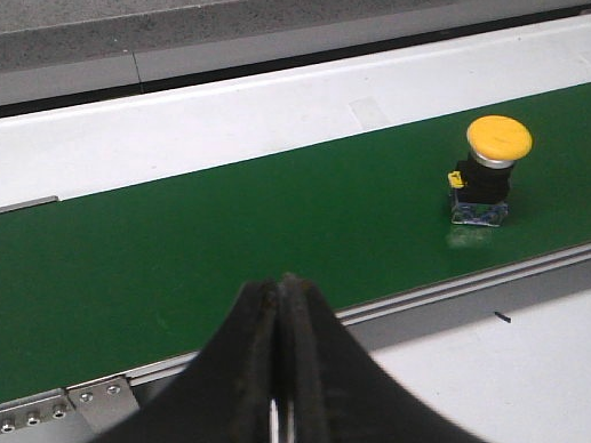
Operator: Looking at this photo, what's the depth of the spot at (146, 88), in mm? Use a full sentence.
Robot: From where the picture was taken, the spot at (146, 88) is about 605 millimetres away.
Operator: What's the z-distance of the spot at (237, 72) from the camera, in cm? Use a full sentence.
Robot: The depth of the spot at (237, 72) is 61.9 centimetres.
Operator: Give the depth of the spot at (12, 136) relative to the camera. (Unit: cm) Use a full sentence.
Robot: From the viewpoint of this photo, the spot at (12, 136) is 55.2 centimetres away.
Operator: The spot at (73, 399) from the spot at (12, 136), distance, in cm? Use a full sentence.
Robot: In the real scene, the spot at (73, 399) and the spot at (12, 136) are separated by 33.1 centimetres, point to point.
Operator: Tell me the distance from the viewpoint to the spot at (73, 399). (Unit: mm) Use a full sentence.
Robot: The range from the camera to the spot at (73, 399) is 328 millimetres.
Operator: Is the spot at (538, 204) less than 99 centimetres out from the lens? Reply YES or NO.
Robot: YES
